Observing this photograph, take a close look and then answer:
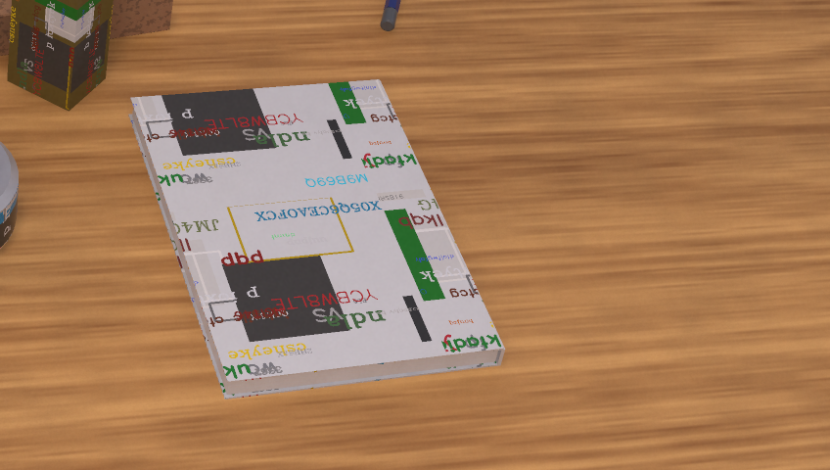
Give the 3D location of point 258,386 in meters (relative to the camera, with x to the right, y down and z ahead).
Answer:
(-0.076, 0.073, 1.041)

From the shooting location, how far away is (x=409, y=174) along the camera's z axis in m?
1.16

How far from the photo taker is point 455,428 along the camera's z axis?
1.05 metres

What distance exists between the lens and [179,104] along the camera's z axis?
1.17 metres

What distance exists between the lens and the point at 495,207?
117.3 centimetres

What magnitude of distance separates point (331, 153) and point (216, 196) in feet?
0.25

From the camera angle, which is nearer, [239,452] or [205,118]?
[239,452]

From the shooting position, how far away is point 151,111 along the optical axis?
3.810ft

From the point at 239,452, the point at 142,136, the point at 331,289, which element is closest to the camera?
the point at 239,452

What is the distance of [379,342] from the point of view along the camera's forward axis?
1.06 m

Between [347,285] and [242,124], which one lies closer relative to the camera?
[347,285]

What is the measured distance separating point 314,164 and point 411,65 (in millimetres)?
127

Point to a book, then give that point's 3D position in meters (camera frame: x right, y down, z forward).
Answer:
[309,238], at (-0.054, 0.002, 1.110)

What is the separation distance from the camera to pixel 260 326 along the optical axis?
1.06m

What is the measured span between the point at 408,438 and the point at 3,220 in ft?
0.75

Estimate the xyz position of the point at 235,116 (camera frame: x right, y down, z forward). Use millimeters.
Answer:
(-98, -65, 1171)

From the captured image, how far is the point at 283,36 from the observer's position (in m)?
1.25

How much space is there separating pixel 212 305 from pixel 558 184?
233 millimetres
